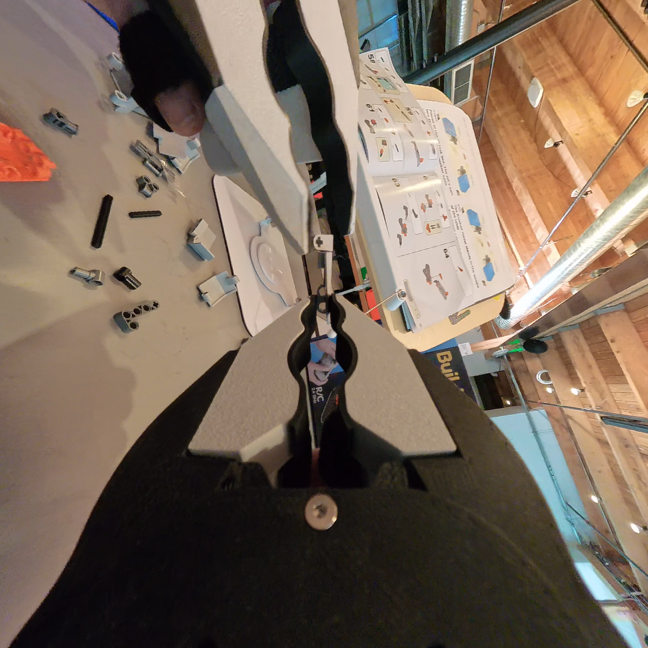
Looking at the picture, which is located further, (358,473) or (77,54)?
(77,54)

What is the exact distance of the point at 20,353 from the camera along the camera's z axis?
0.136m

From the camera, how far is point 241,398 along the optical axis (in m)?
0.076

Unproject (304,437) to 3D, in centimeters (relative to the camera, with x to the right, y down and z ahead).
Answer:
(-0.5, 3.2, 7.7)

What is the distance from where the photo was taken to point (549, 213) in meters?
4.000

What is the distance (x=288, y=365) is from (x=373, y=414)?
0.031 metres

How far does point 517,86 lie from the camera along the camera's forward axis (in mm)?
4312

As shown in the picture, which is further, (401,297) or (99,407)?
(401,297)

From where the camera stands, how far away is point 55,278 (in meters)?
0.158

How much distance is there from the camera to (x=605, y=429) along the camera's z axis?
405.9 centimetres

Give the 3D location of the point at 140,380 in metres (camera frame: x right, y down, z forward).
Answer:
(-0.127, 0.039, 0.188)

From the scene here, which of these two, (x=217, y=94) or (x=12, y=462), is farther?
(x=12, y=462)

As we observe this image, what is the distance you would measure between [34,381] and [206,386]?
0.127 m

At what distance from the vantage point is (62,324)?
0.155m

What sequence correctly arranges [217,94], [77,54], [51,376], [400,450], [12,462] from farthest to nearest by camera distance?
[77,54]
[51,376]
[12,462]
[217,94]
[400,450]

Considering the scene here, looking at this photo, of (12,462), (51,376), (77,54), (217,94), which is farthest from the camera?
(77,54)

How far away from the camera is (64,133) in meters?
0.185

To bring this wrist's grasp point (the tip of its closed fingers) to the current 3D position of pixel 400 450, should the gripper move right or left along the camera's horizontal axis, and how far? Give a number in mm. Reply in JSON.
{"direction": "right", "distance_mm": 17}

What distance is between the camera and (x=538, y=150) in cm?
422.7

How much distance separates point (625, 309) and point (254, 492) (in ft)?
16.982

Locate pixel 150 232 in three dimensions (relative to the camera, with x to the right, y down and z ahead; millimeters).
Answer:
(-147, -77, 229)

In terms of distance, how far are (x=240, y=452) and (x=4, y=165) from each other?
206 mm

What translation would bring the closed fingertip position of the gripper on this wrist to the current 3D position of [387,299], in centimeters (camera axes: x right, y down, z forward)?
(7.0, -1.2, 14.6)

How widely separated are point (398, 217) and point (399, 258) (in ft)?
0.153

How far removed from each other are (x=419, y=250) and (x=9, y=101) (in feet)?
1.142

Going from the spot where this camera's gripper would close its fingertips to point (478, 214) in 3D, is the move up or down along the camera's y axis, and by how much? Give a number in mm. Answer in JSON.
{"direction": "up", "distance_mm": 146}

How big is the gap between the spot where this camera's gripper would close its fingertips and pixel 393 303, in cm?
17.3
